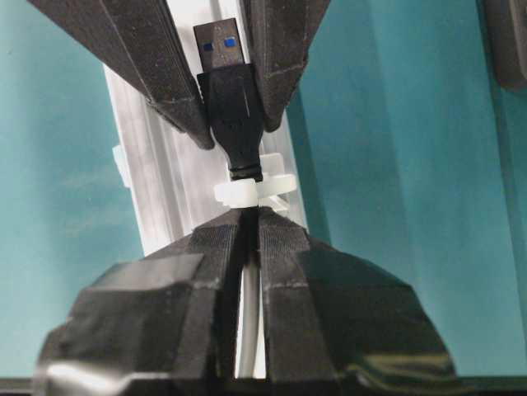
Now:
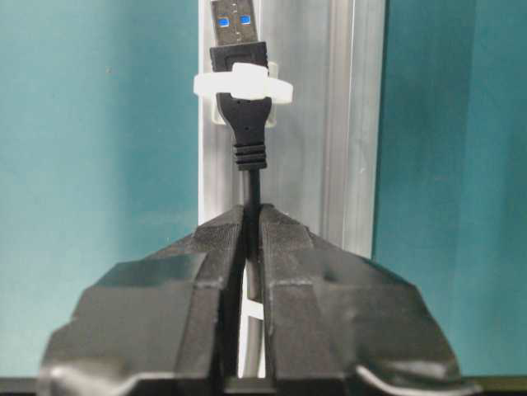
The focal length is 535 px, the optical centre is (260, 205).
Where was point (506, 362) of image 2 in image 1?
[447, 270]
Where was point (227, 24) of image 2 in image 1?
moved
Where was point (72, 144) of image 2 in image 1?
out of view
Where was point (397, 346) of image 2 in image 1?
on the gripper
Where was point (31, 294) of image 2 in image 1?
out of view
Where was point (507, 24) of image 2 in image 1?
out of view
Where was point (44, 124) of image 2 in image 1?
out of view
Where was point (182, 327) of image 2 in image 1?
on the gripper
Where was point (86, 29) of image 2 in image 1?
out of view
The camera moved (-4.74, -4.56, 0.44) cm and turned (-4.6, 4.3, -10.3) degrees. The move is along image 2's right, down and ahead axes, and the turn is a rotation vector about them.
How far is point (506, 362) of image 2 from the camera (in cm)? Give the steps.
In image 1: (447, 270)
Lens distortion: small
Without the rotation = (447, 270) rotated by (4.6, -4.3, 10.3) degrees = (392, 254)
Disparity in x = 392 - 506 = -114 px
Pixels from centre = 392 - 260 = 132 px
Depth = (focal length · move right - pixels from centre · move ahead) / disparity = (535 · (-4.74) - 132 · 0.44) / (-114) = (-2535.9 - 58.08) / (-114) = -2593.98 / (-114) = 22.8 cm
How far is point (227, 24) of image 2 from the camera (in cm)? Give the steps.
In image 1: it moved, so can't triangulate
Depth by eye ≈ 13.2 cm
